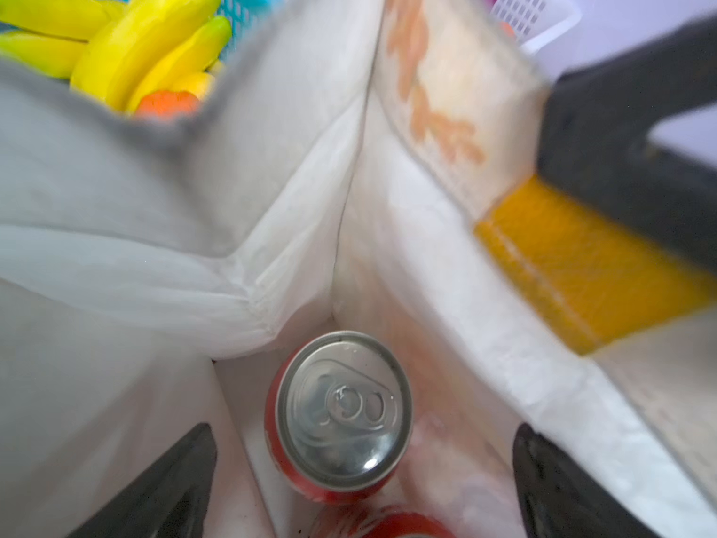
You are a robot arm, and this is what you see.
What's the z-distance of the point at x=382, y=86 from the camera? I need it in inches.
approx. 3.2 in
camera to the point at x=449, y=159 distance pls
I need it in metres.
approx. 0.074 m
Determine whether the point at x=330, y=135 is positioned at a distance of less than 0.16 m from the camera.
yes
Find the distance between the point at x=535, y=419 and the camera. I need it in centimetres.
approx. 8.5 cm
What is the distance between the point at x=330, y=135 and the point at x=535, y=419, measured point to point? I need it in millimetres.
approx. 90 mm
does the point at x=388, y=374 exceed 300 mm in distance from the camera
no
